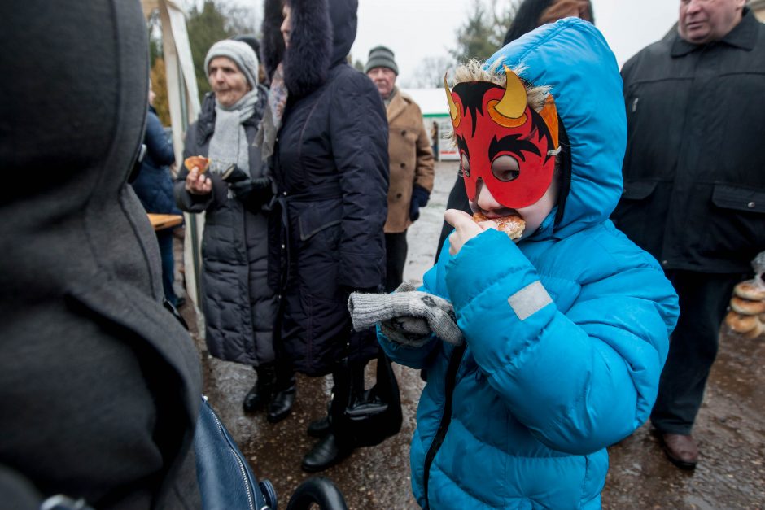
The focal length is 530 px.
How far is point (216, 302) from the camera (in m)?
1.57
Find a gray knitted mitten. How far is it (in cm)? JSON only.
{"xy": [406, 316], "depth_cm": 77.8}
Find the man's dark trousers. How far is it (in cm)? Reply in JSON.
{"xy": [692, 348], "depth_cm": 148.7}
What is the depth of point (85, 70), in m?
0.44
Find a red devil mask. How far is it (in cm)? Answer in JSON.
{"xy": [504, 140], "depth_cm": 76.8}
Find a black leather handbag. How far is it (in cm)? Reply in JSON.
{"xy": [367, 406], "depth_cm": 134.6}
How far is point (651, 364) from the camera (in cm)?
71.0
